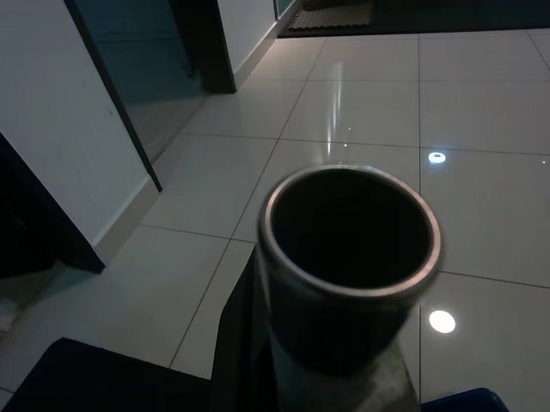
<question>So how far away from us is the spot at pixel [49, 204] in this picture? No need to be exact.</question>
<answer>786 mm.</answer>
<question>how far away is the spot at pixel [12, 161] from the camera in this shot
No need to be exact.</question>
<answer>695 mm.</answer>
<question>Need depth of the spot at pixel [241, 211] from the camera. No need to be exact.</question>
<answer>1056 mm.</answer>
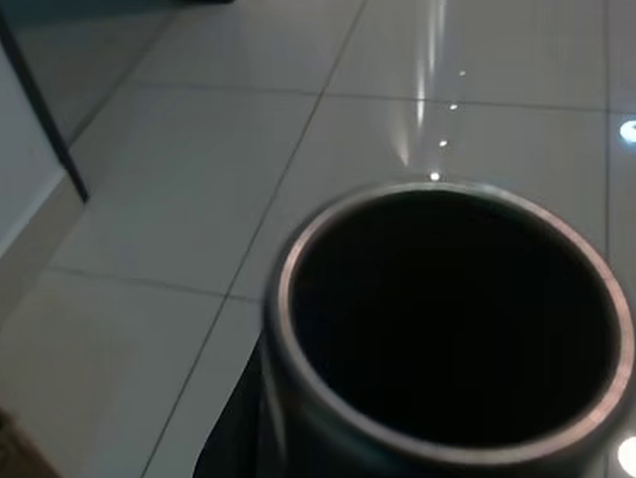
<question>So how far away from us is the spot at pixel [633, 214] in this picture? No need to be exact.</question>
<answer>994 mm.</answer>
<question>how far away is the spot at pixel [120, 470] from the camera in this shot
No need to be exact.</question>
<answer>802 mm.</answer>
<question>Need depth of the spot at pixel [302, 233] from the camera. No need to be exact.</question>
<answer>66 mm.</answer>
